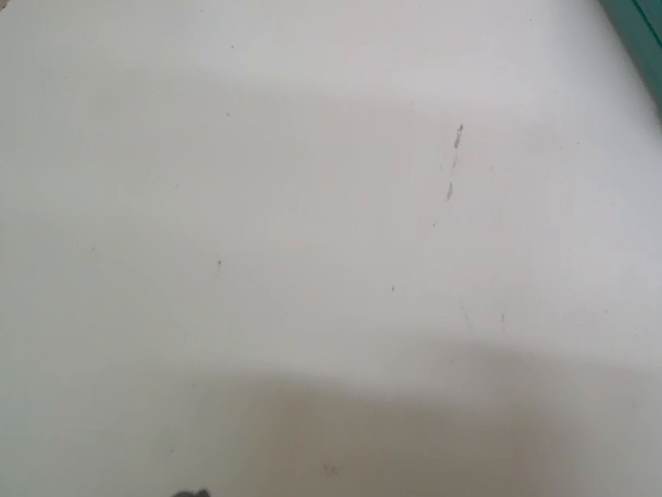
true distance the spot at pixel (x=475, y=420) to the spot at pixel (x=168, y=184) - 5.5 inches.
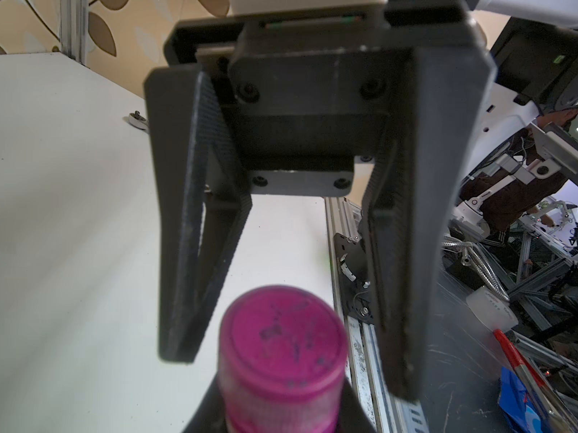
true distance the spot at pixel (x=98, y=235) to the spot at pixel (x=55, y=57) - 19.1 inches.
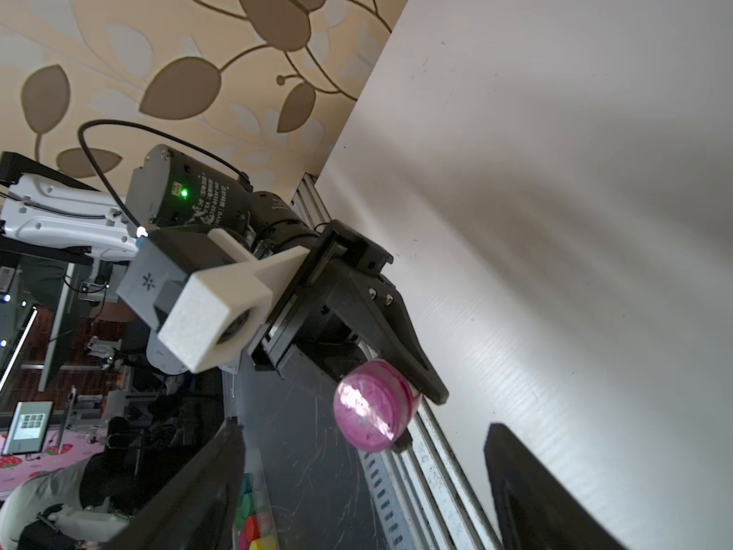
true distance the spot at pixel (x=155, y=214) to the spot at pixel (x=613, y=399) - 13.0 inches.
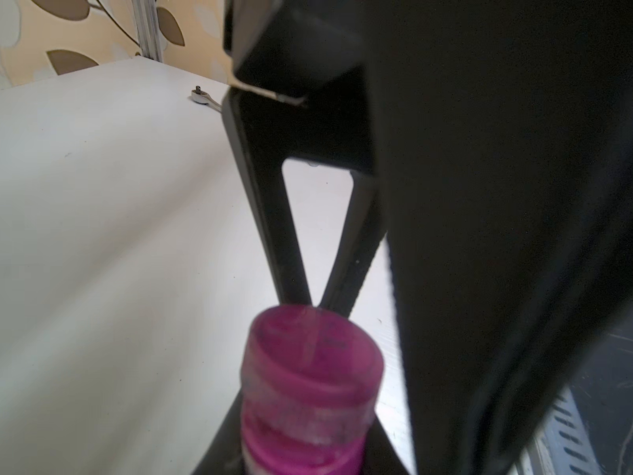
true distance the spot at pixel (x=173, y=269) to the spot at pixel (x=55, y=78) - 19.6 inches.
